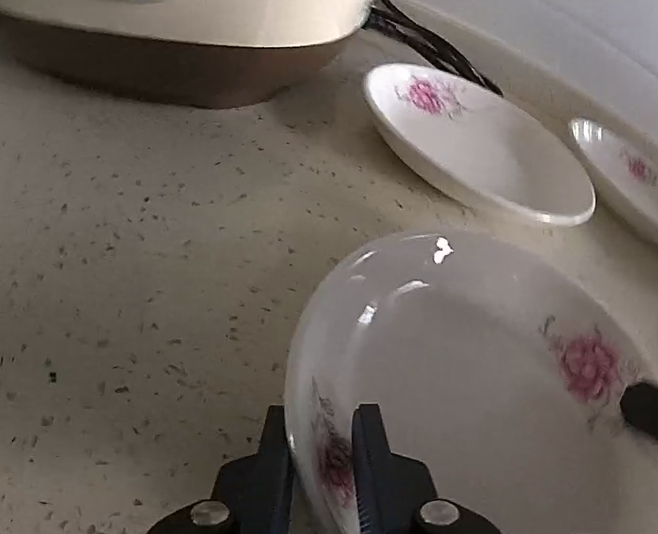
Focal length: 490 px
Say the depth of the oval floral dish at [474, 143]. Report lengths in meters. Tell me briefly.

The estimated depth of the oval floral dish at [474, 143] from the camera is 0.302 meters.

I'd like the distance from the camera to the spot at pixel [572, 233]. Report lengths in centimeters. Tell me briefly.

The spot at pixel [572, 233] appears at a camera distance of 26.6 centimeters.

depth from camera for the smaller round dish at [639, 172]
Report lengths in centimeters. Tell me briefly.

Measured from the camera, the smaller round dish at [639, 172] is 37.9 centimeters away.

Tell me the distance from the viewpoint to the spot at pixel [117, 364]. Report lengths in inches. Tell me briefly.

The z-distance from the camera to the spot at pixel [117, 364] is 4.9 inches.

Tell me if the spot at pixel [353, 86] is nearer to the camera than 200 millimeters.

no

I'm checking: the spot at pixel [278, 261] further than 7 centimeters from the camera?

yes

